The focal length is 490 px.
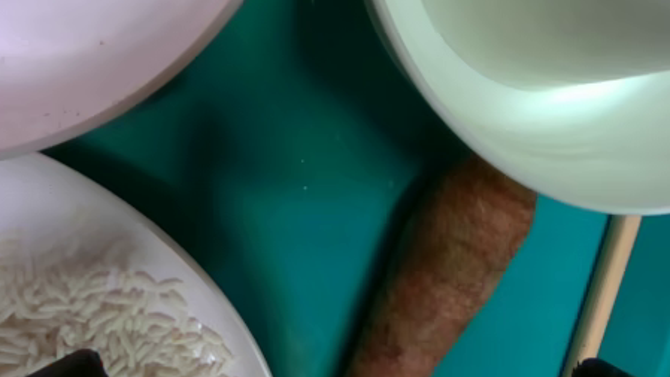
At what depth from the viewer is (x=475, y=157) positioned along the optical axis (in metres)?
0.12

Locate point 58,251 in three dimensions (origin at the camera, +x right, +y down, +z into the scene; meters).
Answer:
(-0.067, 0.015, 0.117)

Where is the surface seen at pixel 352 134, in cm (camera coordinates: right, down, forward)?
(0.5, -1.4, 12.6)

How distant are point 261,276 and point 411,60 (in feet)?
0.25

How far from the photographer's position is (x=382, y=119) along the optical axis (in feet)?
0.42

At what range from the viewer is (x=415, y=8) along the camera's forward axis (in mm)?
121

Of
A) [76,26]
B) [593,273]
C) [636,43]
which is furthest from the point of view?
[593,273]

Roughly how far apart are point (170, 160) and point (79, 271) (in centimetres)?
3.6

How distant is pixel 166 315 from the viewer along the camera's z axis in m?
0.12

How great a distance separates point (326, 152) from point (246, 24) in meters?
0.04

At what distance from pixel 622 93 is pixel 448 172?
0.05 metres

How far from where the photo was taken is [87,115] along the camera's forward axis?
0.261 feet

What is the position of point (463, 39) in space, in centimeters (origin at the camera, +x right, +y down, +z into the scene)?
(3.1, -3.6, 11.8)

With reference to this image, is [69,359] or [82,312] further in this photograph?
[82,312]

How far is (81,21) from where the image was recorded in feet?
0.36

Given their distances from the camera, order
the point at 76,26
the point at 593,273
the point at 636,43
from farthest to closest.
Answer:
the point at 593,273
the point at 76,26
the point at 636,43

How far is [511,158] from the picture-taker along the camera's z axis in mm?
91

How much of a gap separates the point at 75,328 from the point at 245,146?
6.3 cm

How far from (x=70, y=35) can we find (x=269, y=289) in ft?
0.26

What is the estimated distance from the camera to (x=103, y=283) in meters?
0.12

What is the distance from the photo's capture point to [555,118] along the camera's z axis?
130mm

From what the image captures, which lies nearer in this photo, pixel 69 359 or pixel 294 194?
pixel 69 359
